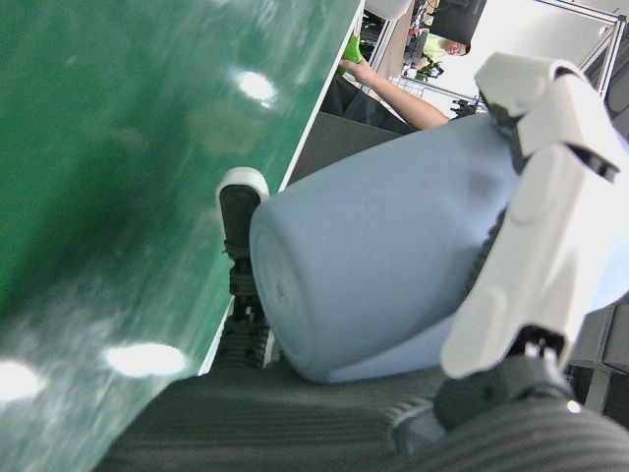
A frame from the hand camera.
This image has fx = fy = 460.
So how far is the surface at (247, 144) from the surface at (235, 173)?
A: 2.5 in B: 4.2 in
A
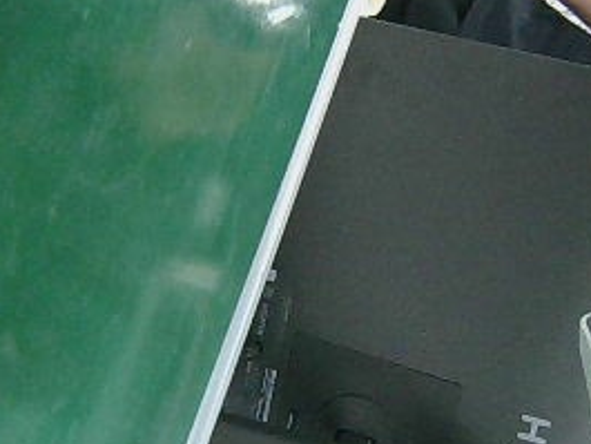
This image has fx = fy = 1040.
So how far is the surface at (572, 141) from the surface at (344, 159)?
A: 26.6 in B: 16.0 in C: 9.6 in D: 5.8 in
D
